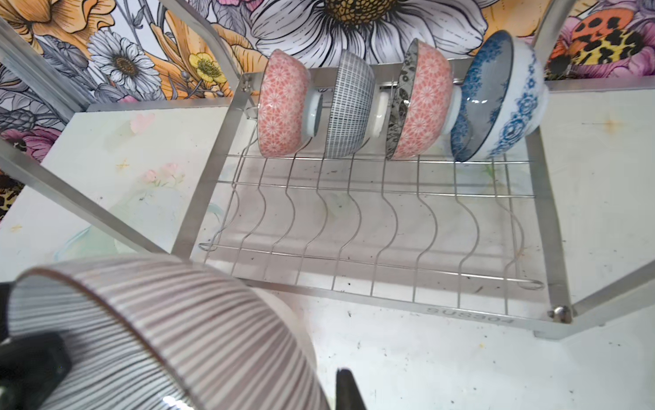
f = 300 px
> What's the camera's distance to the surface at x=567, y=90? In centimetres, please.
It's roughly 40.7 centimetres from the lens.
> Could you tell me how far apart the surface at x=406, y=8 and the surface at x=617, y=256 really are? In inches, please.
They're about 13.6 inches apart.
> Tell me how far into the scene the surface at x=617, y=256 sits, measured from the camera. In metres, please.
I'd say 0.296 metres.
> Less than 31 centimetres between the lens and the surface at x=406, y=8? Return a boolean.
False
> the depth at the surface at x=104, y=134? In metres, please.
Estimated at 0.557 metres.
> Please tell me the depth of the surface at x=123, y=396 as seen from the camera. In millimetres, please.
That's 103 millimetres.
